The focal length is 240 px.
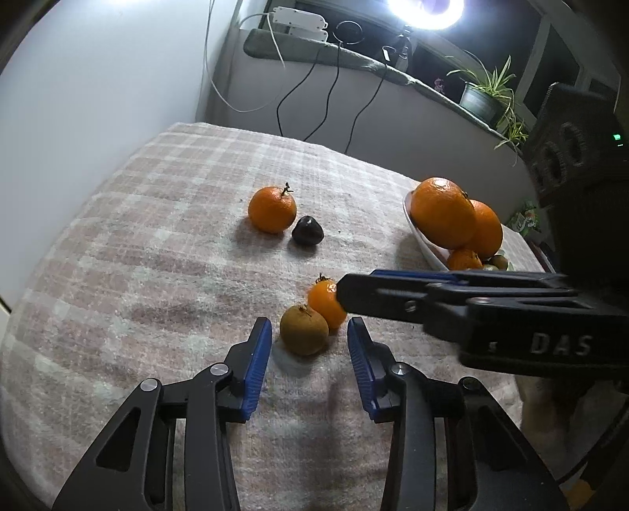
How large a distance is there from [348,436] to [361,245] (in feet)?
0.502

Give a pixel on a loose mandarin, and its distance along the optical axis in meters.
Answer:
(272,209), 0.170 meters

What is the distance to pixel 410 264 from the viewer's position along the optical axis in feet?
0.690

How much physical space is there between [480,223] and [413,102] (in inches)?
18.93

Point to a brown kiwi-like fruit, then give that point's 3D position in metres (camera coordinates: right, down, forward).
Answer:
(304, 330), at (-0.003, 0.034, 0.117)

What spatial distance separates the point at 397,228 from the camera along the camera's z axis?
24.8cm

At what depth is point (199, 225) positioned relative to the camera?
168 millimetres

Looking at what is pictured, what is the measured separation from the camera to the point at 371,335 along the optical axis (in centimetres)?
14.5

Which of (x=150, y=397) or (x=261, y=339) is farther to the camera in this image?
(x=261, y=339)

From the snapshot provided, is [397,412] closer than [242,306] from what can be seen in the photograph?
Yes

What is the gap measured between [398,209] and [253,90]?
472mm

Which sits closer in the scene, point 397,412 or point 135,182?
point 397,412

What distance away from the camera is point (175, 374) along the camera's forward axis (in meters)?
0.095

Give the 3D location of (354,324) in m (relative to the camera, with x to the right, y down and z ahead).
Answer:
(0.021, 0.030, 0.113)

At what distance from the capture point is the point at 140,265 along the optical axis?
12.9cm

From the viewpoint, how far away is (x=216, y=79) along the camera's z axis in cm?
43.9

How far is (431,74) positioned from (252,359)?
1.534 m

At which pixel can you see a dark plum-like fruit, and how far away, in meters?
(308, 232), 0.181 meters

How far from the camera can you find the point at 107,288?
0.109 meters

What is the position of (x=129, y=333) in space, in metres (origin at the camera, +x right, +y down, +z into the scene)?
(-0.096, 0.039, 0.099)
